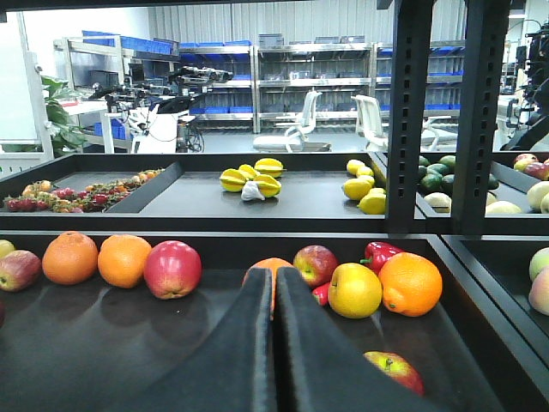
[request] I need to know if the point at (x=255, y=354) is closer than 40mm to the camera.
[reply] No.
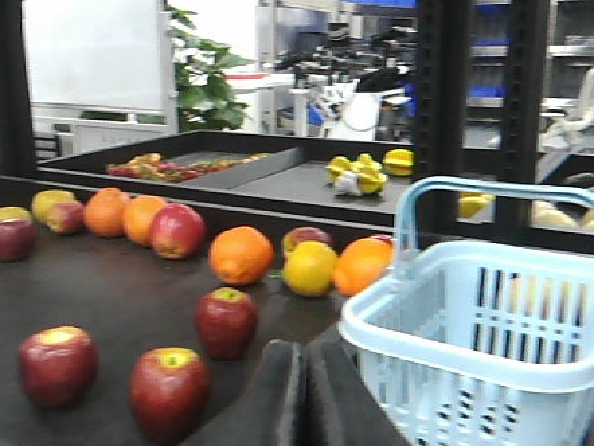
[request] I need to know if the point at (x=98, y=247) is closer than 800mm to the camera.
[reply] No.
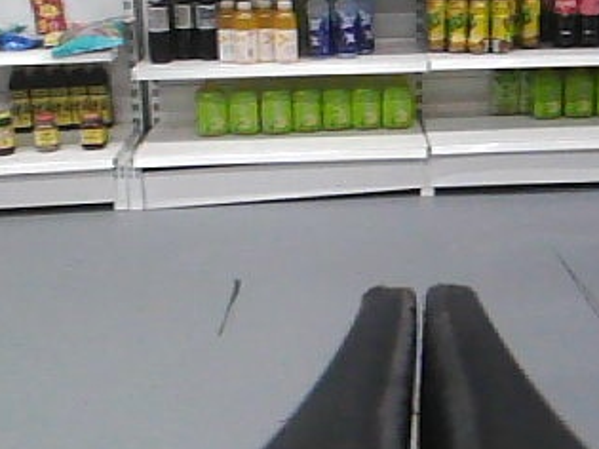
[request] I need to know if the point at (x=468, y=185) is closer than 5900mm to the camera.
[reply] Yes.
